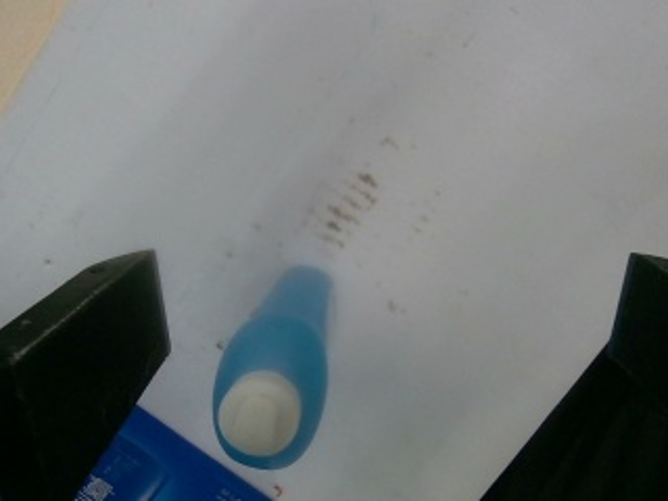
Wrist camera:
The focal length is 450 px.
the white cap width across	32 millimeters
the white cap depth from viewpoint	178 millimeters
